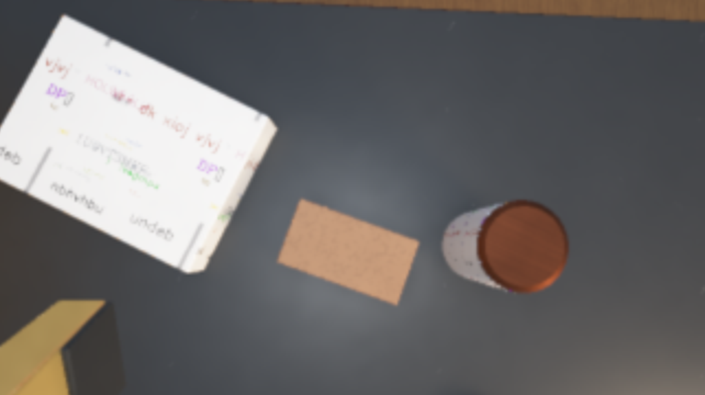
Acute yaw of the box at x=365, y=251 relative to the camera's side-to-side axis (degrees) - 20°
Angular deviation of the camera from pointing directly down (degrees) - 5°
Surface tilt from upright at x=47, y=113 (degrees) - 90°
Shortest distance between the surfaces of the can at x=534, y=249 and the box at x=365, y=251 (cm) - 2.2cm
